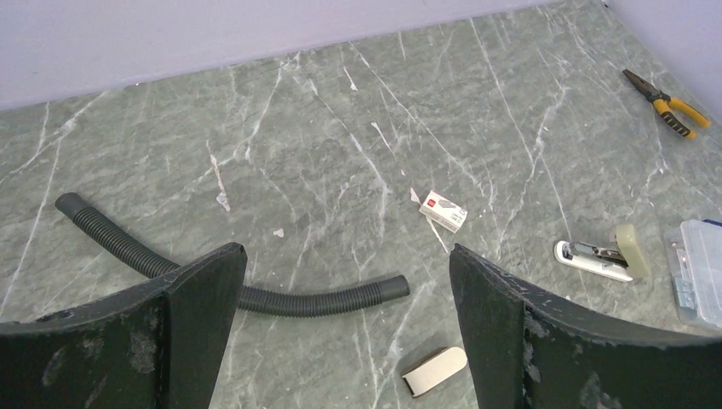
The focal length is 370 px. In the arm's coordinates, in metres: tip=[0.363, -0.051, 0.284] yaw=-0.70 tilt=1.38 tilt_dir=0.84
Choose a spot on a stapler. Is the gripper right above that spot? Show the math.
Stapler: pixel (615, 262)
Spot straight below the gripper: (318, 344)
Offset right in the image ~ 0.361 m
Offset up in the image ~ 0.104 m
Image right, in the arm's axes = (cos(yaw), sin(yaw)) = (cos(-0.70), sin(-0.70)) = (0.765, -0.644)
Image up, in the arm's axes = (-sin(yaw), cos(yaw)) = (0.644, 0.765)
Move = offset right * image right + offset up * image up = 0.361 * (0.765, -0.644) + 0.104 * (0.644, 0.765) = (0.343, -0.153) m
New position = tip + move = (0.363, -0.051) + (0.343, -0.153) = (0.706, -0.204) m
Length of the move = sqrt(0.343**2 + (-0.153)**2) = 0.376 m
Lined up (within 0.02 m)? 0.376 >= 0.02, so no
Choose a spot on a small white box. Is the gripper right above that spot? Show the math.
Small white box: pixel (439, 209)
Spot straight below the gripper: (318, 344)
Offset right in the image ~ 0.139 m
Offset up in the image ~ 0.160 m
Image right, in the arm's axes = (cos(yaw), sin(yaw)) = (cos(-0.70), sin(-0.70)) = (0.765, -0.644)
Image up, in the arm's axes = (-sin(yaw), cos(yaw)) = (0.644, 0.765)
Move = offset right * image right + offset up * image up = 0.139 * (0.765, -0.644) + 0.160 * (0.644, 0.765) = (0.209, 0.033) m
New position = tip + move = (0.363, -0.051) + (0.209, 0.033) = (0.572, -0.018) m
Length of the move = sqrt(0.209**2 + 0.033**2) = 0.212 m
Lined up (within 0.02 m)? 0.212 >= 0.02, so no
